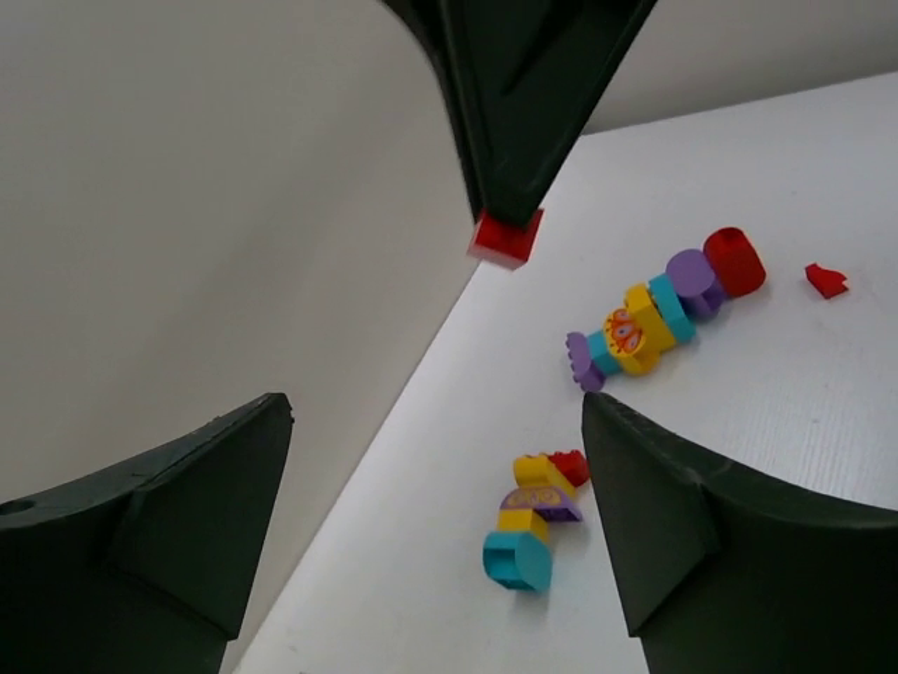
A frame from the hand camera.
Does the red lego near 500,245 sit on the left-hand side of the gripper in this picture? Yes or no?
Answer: No
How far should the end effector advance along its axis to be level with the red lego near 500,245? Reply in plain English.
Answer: Along the gripper's pointing direction, the red lego near 500,245 lies ahead of the fingertips by 3 cm.
